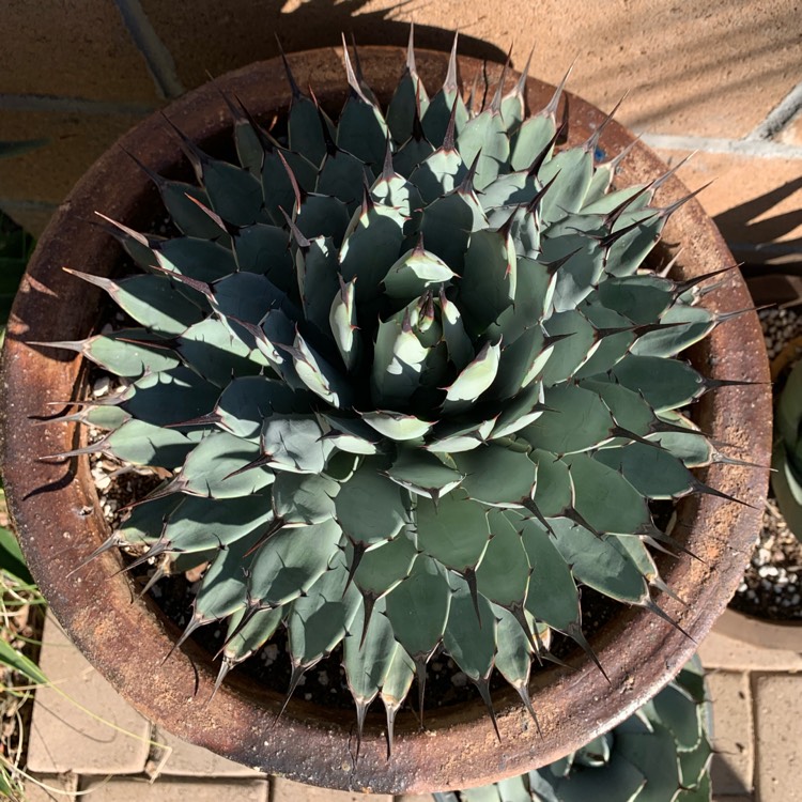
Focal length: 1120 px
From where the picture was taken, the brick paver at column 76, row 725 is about 81 cm away.
